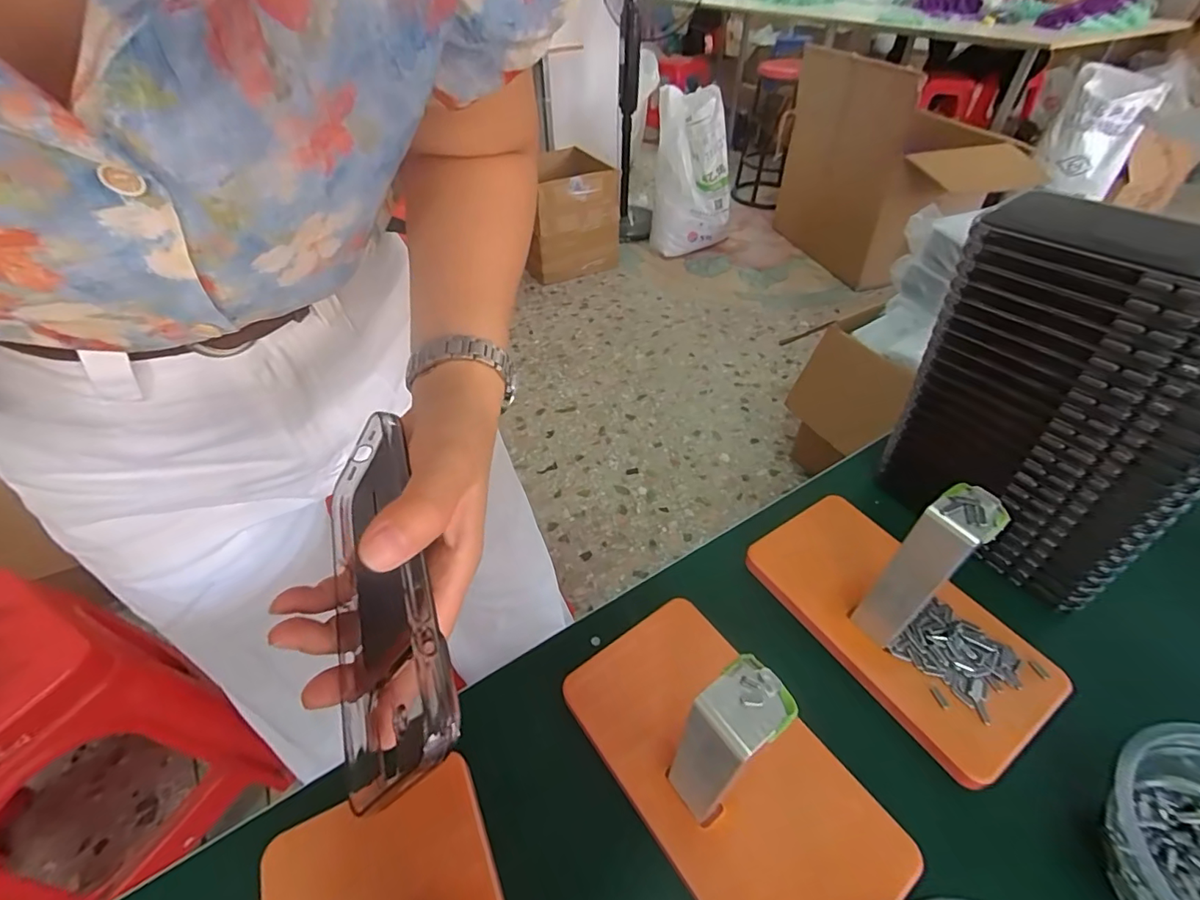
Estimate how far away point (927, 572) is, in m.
0.276
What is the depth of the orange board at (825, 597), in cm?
33.6
